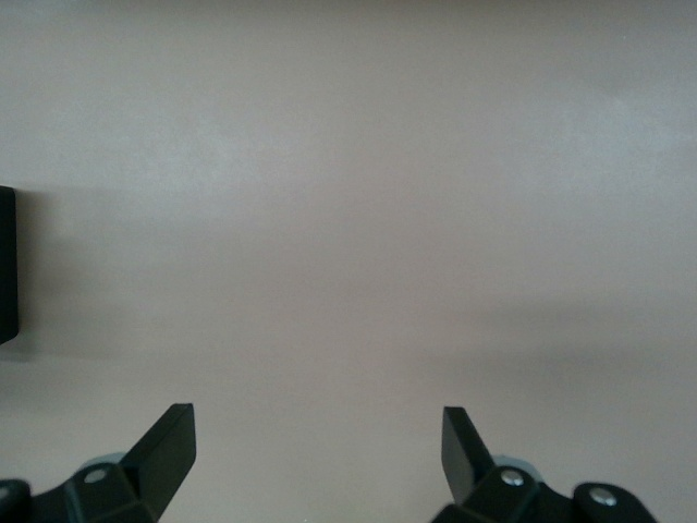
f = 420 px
<question>How far is pixel (396, 36) from me, looking through this camera in inches? Answer in JSON.</question>
<answer>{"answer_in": 21.5}</answer>
<question>How far is pixel (440, 201) from pixel (396, 36) in inches? Answer in JSON.</question>
<answer>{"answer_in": 8.7}</answer>
<question>Compute the depth of pixel (487, 85) in camera coordinates. Use inches. Answer in JSON.</question>
<answer>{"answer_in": 21.6}</answer>
<question>What's the depth to pixel (280, 448) in inches? Answer in JSON.</question>
<answer>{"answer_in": 24.5}</answer>
<question>Is it more than 10 in from the camera to pixel (58, 381)? Answer in JSON.</question>
<answer>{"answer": true}</answer>
<question>What's the depth to pixel (235, 283) in inches? Answer in JSON.</question>
<answer>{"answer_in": 23.4}</answer>
<question>How far away does pixel (440, 201) sit from the point where this was shot in inches? Answer in JSON.</question>
<answer>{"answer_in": 22.4}</answer>
